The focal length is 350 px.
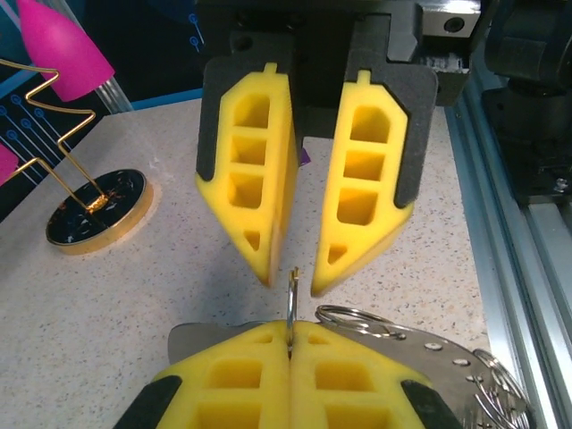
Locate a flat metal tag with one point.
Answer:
(437, 357)

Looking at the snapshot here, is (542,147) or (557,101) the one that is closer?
(557,101)

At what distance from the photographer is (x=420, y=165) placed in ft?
0.316

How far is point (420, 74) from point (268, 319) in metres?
0.261

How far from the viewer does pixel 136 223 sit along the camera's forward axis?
1.542 ft

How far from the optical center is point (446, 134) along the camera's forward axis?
41.9cm

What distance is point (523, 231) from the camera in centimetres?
30.4

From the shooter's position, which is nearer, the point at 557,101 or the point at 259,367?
the point at 259,367

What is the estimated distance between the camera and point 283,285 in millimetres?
336

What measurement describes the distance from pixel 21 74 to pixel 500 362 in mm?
830

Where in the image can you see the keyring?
(291, 296)

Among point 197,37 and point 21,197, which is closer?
point 21,197

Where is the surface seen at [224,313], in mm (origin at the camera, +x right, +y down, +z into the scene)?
(-58, 95, 332)

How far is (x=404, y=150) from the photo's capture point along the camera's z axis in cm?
9.7

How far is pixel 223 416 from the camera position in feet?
0.199

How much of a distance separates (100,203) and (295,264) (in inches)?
12.57

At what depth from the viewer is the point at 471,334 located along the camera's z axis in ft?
0.840

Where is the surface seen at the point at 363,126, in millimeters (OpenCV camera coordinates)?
(23, -27, 105)

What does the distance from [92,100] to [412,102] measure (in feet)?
2.832
